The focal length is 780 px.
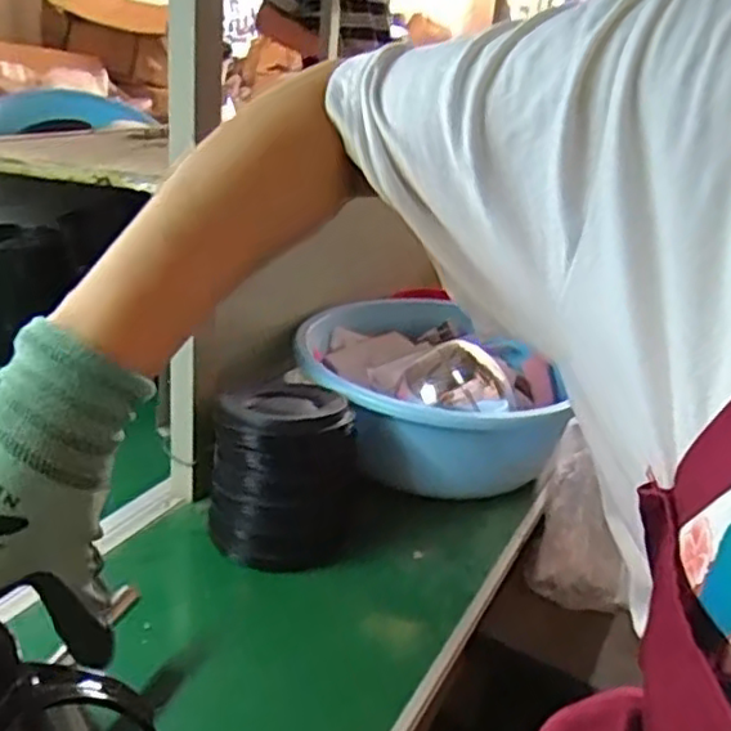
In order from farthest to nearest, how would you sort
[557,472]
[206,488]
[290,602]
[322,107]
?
[557,472] > [206,488] > [290,602] > [322,107]

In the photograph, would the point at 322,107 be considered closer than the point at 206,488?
Yes

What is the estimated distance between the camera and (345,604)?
74.3 cm

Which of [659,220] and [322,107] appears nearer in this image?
[659,220]

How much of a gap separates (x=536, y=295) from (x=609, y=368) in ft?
0.167

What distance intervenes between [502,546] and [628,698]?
367 mm

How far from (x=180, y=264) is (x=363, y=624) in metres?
0.471

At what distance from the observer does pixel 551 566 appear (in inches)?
36.13

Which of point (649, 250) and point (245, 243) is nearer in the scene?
point (649, 250)

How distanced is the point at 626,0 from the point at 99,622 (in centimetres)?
34.6

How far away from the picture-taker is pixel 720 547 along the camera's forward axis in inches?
10.72

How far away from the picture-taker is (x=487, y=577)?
77.8 centimetres

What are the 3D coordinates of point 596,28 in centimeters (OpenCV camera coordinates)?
(9.1, -13.2, 30.7)

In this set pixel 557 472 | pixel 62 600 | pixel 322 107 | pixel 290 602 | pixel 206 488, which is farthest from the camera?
pixel 557 472

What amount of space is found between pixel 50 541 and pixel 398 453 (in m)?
0.545

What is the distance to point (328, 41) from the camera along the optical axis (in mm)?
2065

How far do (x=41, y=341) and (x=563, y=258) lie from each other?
8.84 inches

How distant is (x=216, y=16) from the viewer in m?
0.697

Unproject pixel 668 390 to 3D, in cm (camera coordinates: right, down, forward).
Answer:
(11.9, 1.0, 30.5)

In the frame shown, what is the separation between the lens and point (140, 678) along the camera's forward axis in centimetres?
62.8

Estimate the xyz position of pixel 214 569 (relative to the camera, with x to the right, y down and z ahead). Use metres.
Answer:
(-0.147, 0.198, 0.760)

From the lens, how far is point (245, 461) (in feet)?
2.527

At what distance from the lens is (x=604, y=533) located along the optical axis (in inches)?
36.19
